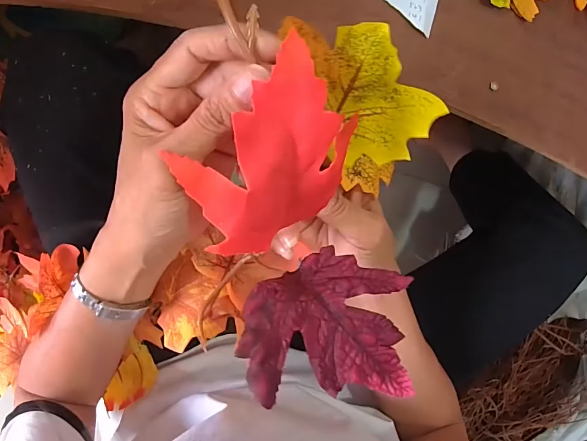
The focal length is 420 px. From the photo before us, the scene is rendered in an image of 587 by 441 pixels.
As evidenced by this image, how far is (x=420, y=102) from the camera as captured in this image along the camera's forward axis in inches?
7.64

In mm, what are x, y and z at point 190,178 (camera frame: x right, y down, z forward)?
(-42, -17, 167)

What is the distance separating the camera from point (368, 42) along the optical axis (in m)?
0.18

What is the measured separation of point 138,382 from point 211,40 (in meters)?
0.31

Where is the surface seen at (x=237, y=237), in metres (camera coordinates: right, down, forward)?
(-0.024, 0.007, 0.180)

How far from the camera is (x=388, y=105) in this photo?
0.21 m

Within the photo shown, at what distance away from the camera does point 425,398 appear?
339 millimetres

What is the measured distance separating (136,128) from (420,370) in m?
0.29

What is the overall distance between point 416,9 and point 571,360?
90.7 cm

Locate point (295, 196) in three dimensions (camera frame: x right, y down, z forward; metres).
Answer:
(0.001, -0.011, 0.194)

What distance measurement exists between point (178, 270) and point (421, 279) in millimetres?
310

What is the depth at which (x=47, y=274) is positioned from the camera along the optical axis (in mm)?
263

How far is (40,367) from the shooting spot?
25.7cm

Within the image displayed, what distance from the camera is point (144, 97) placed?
0.18 m

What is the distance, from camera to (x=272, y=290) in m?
0.21

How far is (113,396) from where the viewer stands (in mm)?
343
